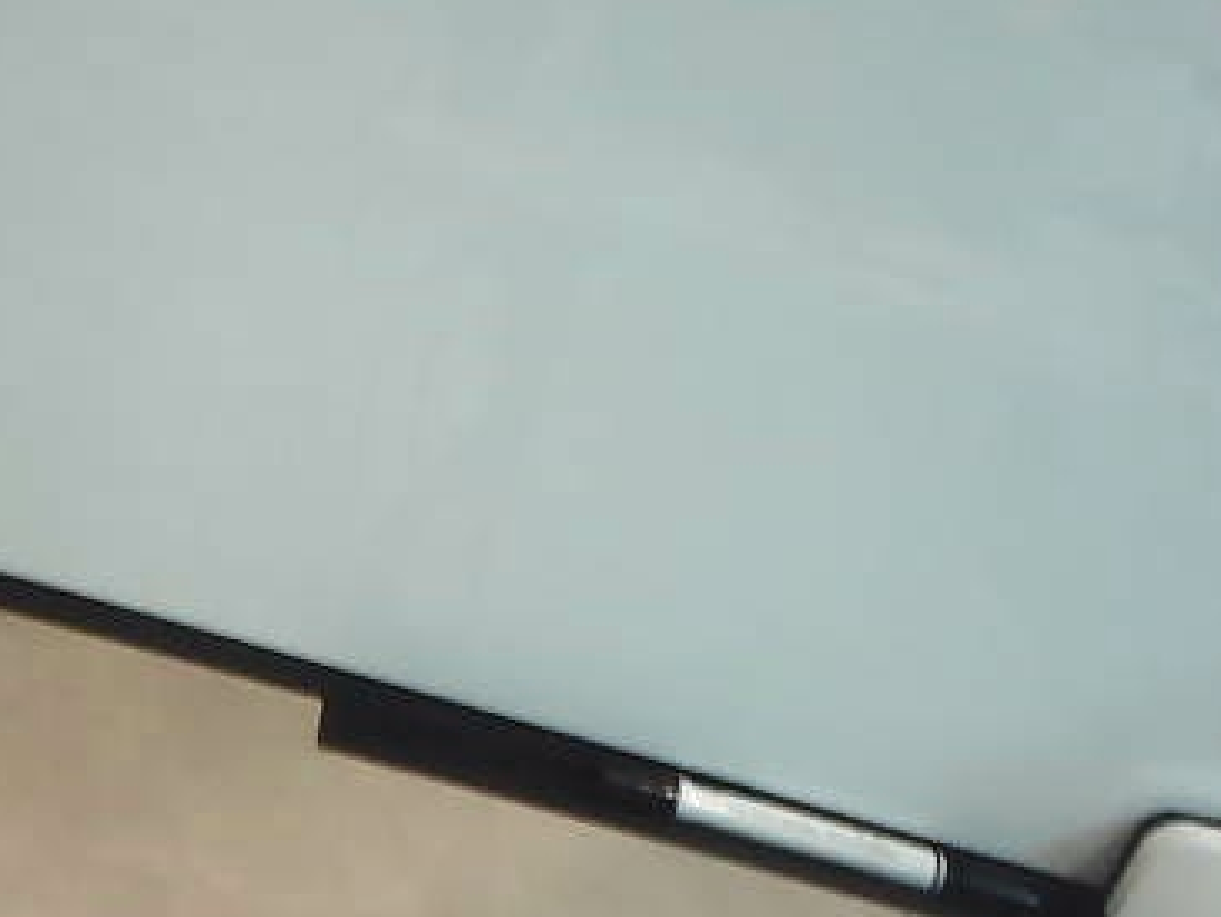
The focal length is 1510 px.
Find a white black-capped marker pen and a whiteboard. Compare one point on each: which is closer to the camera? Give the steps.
White black-capped marker pen: pixel (754, 818), depth ≈ 57.6 cm
Whiteboard: pixel (767, 252), depth ≈ 48.9 cm
Compare the depths: 48.9 < 57.6
Closer: whiteboard
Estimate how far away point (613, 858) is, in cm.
161.5
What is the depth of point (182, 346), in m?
0.52
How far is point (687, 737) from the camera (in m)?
0.58
